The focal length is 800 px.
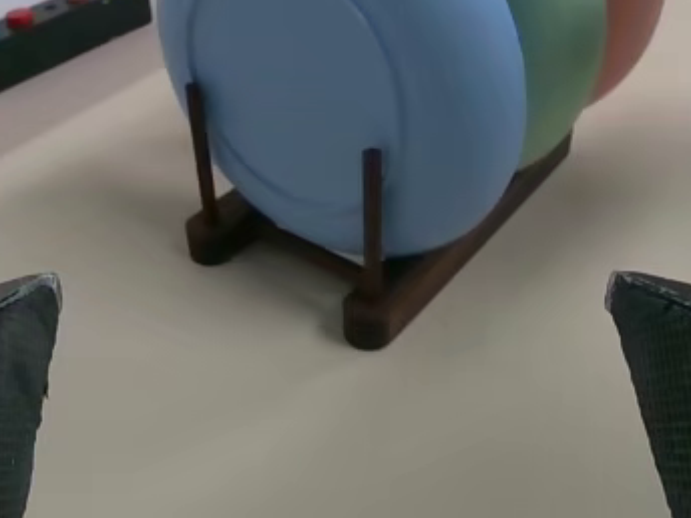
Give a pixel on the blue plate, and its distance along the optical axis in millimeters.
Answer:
(342, 79), 301 millimeters

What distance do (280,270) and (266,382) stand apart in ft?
0.247

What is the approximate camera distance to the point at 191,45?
338 mm

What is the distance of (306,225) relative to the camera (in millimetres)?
361

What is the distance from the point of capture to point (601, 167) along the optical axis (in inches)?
18.26

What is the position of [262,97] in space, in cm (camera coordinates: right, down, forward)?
(-3.5, -6.8, 33.0)

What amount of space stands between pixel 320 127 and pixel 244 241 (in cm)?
10.6

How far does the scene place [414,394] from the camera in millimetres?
335

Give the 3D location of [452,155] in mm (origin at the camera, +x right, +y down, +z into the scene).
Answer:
(39, -39, 300)

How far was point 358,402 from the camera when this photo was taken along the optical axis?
331 millimetres

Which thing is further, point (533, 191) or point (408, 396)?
point (533, 191)

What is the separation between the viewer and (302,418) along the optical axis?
1.066 ft

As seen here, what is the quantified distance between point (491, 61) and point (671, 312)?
20.2cm

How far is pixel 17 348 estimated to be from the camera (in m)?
0.084

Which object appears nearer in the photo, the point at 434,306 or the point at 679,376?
the point at 679,376

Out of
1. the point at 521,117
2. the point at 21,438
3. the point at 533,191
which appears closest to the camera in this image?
the point at 21,438

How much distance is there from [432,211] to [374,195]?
0.080 feet

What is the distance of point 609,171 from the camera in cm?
46.0
